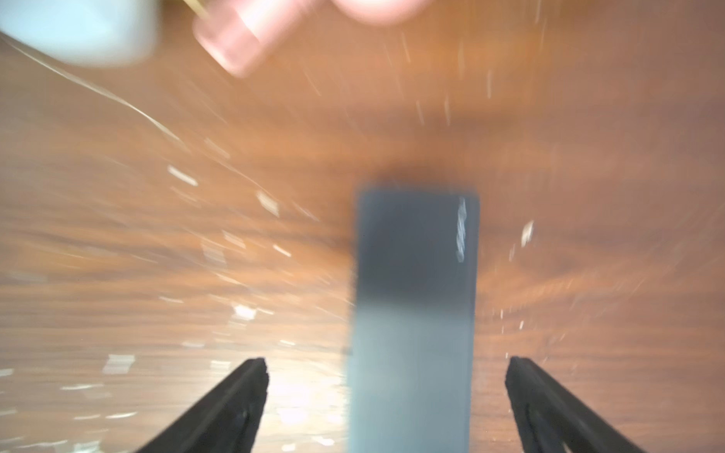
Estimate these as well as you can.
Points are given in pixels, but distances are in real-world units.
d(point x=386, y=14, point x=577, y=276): 8.2 inches
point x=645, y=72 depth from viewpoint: 6.7 inches
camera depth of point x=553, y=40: 6.9 inches
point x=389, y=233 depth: 6.0 inches
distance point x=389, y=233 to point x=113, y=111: 8.3 inches
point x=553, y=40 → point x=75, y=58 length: 13.2 inches
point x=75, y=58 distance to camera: 7.6 inches
